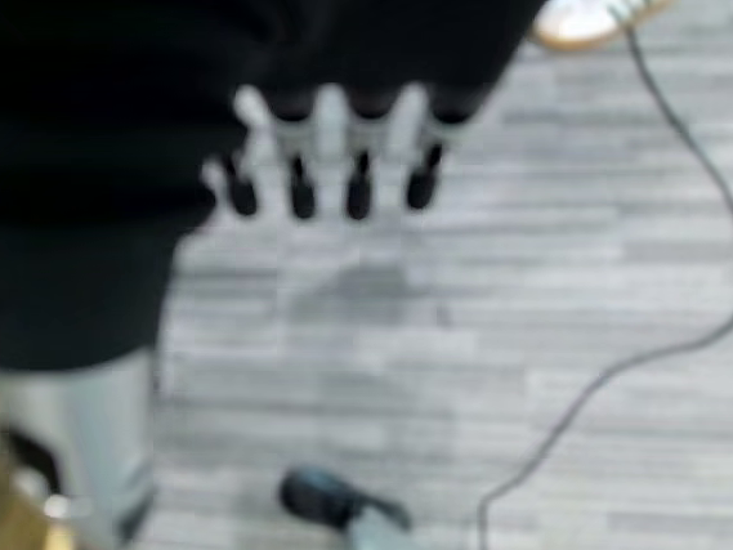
Depth estimate for the spot at x=83, y=402, please.
About 163 mm.
Let me know how far beyond the spot at x=88, y=530 the spot at x=696, y=416 sits along the viewing direction.
About 359 mm.
What's the range from the camera to the spot at x=600, y=237?
About 647 mm.
Checking: how far is the spot at x=295, y=231 from the spot at x=83, y=402?
About 541 mm.
